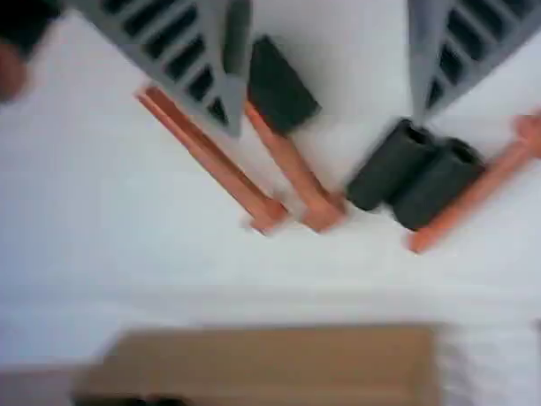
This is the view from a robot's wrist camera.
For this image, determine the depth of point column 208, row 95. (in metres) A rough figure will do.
Point column 208, row 95 lies at roughly 0.08 metres from the camera.
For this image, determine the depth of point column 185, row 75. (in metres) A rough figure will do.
Point column 185, row 75 lies at roughly 0.08 metres from the camera.
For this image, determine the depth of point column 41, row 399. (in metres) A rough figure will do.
Point column 41, row 399 lies at roughly 0.23 metres from the camera.
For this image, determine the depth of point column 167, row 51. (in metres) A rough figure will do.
Point column 167, row 51 lies at roughly 0.07 metres from the camera.
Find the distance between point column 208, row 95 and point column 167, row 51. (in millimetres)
Measured point to point, point column 208, row 95 and point column 167, row 51 are 14 millimetres apart.
